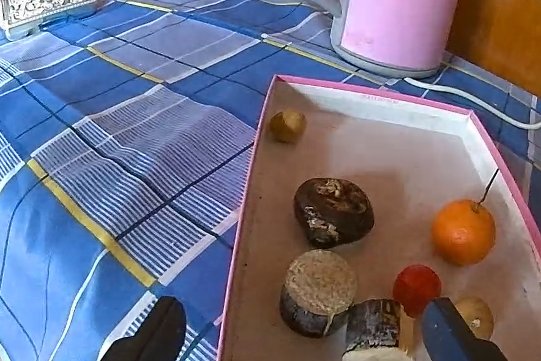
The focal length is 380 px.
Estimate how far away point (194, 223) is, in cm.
22.2
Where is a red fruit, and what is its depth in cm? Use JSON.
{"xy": [416, 284], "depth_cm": 18.3}
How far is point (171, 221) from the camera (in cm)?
22.0
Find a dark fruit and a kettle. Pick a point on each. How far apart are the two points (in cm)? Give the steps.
Dark fruit: at (335, 212), depth ≈ 21.1 cm
Kettle: at (392, 5), depth ≈ 36.1 cm
Offset in the image plane ≈ 23.0 cm
Depth offset = 36.1 − 21.1 = 15.0 cm
Distance = √(offset in the image plane² + depth offset²) = √(23.0² + 15.0²) = 27.5 cm
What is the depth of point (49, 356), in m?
0.185
